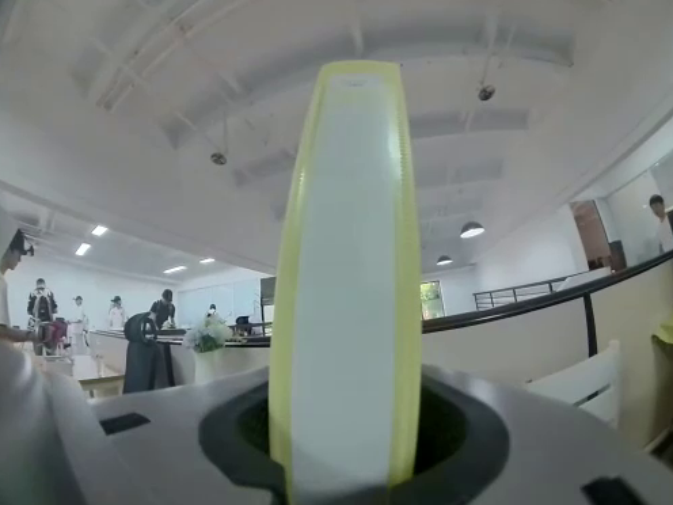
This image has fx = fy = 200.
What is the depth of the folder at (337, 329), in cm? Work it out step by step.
True size ≈ 4.5 cm
Edges: (273, 329), (421, 329)
Size in pixels = 421 − 273 = 148 px
Distance = focal length × true size / size in pixels = 200 × 4.5 / 148 = 6.1 cm
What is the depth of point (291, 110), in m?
2.193
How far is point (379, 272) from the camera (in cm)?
6.2
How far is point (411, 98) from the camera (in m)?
2.263
